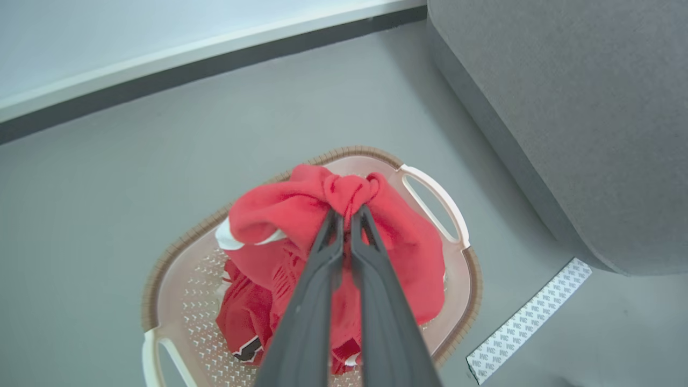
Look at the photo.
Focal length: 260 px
How far does the floor seen at (161,161) lie from the point of view of this shot? Report lengths in centimetres. Return JSON.
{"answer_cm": 39.4}
When you look at this photo, can you tell me which of the two, the surface at (577,65) or the surface at (183,174), is positioned farther away from the camera that took it? Return JSON.
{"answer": "surface at (183,174)"}
Checking: how far is the surface at (183,174) from the floor seen at (161,161)? Report lengths in centimetres. Return JSON.
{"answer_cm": 4.0}
Would you say the basket seen at (352,149) lies more than 50 centimeters from where the camera is? Return JSON.
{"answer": false}
i need the depth for the surface at (331,164)
Report lengths in centimetres. Return JSON.
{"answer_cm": 29.8}
Of the surface at (270,31) and the surface at (356,64), which lies nearer to the camera? Return JSON.
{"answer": "surface at (270,31)"}
The surface at (92,272) — depth? Report lengths in centimetres. Return JSON.
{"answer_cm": 33.4}
What's the depth to the surface at (67,307)? Report lengths in centimetres. Return JSON.
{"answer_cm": 31.7}
